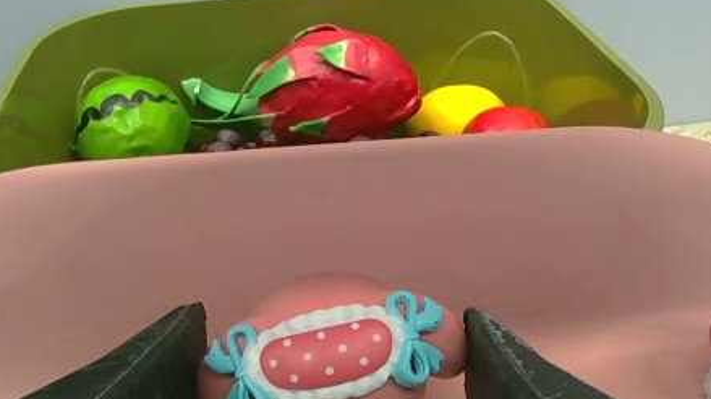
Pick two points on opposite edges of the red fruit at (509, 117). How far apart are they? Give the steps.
Actual span ≈ 5.1 cm
Edges: (471, 120), (542, 116)
Span in the image = √((542 - 471)² + (120 - 116)²) = 71 px
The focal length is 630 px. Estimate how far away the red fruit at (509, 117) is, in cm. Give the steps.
Depth = focal length × actual span / span in the image = 630 × 5.1 / 71 = 45.3 cm
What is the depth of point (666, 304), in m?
0.20
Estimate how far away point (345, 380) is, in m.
0.12
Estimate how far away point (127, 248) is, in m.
0.22
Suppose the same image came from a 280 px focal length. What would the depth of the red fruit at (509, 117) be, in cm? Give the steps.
Depth = focal length × actual span / span in the image = 280 × 5.1 / 71 = 20.1 cm
